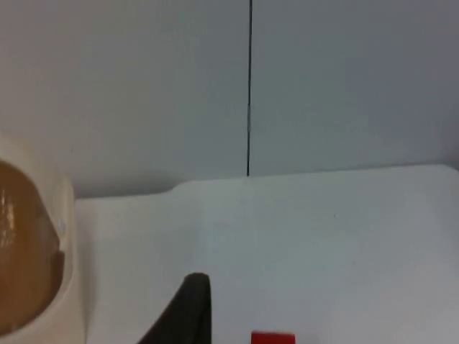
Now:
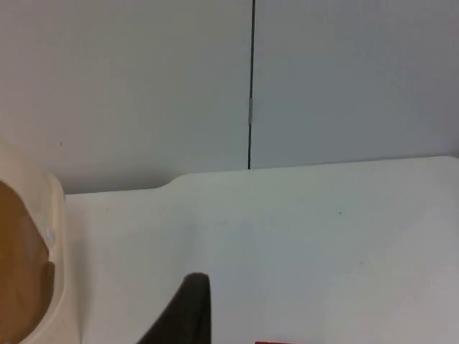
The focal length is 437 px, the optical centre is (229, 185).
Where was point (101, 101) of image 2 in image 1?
[109, 109]
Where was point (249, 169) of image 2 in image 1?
[248, 176]
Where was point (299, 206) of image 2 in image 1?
[297, 210]
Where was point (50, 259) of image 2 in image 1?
[60, 248]
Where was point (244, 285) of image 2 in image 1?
[244, 282]
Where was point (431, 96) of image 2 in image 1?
[420, 105]
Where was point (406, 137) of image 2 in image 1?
[398, 145]
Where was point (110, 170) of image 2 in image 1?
[116, 176]
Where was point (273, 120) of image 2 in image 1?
[270, 128]
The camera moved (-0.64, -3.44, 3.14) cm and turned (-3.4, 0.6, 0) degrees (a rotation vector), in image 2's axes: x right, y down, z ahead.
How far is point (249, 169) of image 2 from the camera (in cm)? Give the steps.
Match in image 1: (248, 176)
Lens distortion: small
Without the rotation = (248, 176) rotated by (3.4, -0.6, 0) degrees = (243, 150)
Shift in y = 150 - 169 = -19 px
Pixels from centre = 150 - 185 = -35 px
Depth = (focal length · move down - pixels from centre · move ahead) / shift = (437 · (-3.44) - (-35) · 3.14) / (-19) = (-1503.28 - (-109.9)) / (-19) = -1393.38 / (-19) = 73.3 cm
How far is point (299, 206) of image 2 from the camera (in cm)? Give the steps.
Match in image 1: (297, 210)
Lens distortion: small
Without the rotation = (297, 210) rotated by (3.4, -0.6, 0) degrees = (292, 184)
Shift in y = 184 - 206 = -22 px
Pixels from centre = 184 - 185 = -1 px
Depth = (focal length · move down - pixels from centre · move ahead) / shift = (437 · (-3.44) - (-1) · 3.14) / (-22) = (-1503.28 - (-3.14)) / (-22) = -1500.14 / (-22) = 68.2 cm
